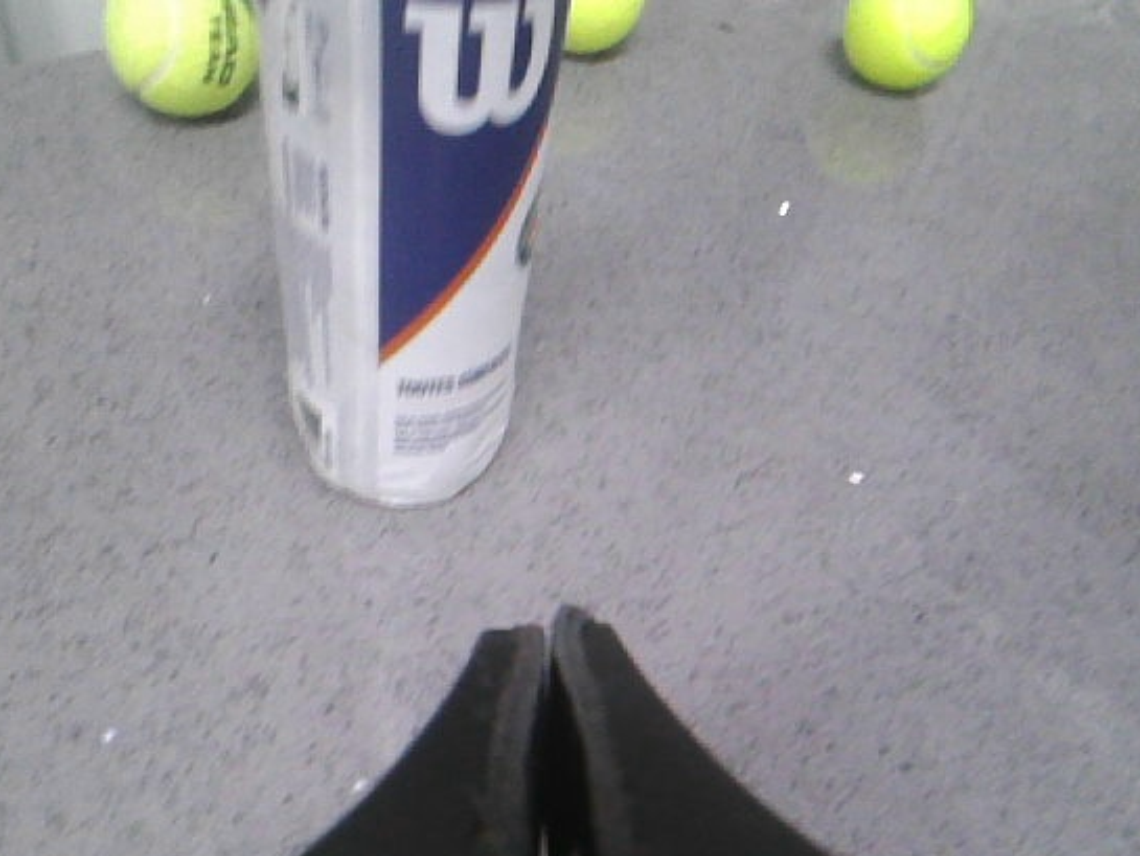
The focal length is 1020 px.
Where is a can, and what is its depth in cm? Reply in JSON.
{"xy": [406, 105], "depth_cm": 22.2}
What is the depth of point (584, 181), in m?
0.490
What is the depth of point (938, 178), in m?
0.523
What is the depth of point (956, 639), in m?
0.342
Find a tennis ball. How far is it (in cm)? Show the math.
Pixel: (904, 42)
Opposite edges: (844, 44), (965, 44)
Size in the image = 965 - 844 = 121 px
Physical size ~ 6.3 cm
Depth = focal length * physical size / size in the image = 1020 * 6.3 / 121 = 53.1 cm
